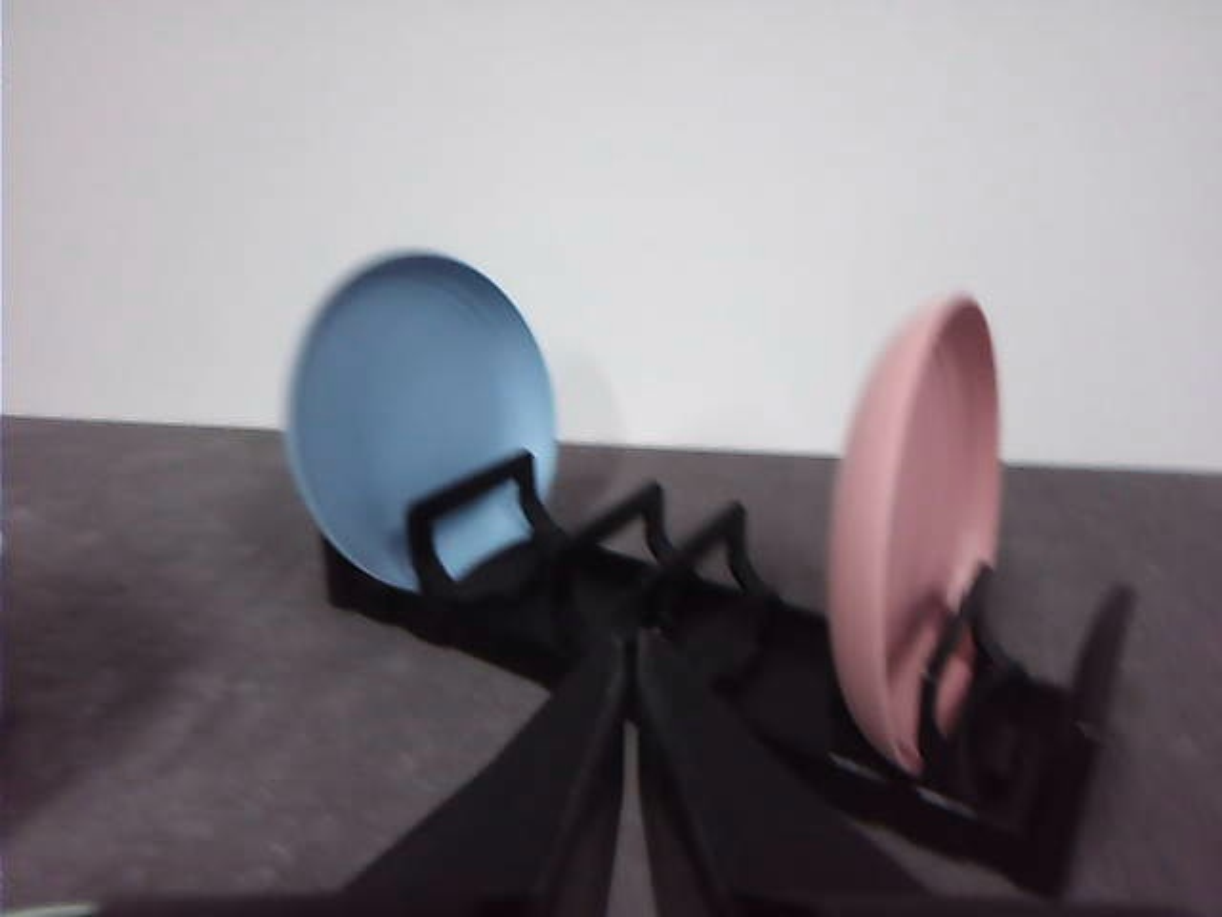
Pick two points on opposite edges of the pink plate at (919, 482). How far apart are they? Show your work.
Real span ≈ 17.2 cm
Opposite edges: (892, 761), (935, 304)
Span in pixels = √((935 - 892)² + (761 - 304)²) = 459 px
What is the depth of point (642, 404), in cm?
75.3
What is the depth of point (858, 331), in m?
0.703
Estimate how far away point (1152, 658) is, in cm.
46.8
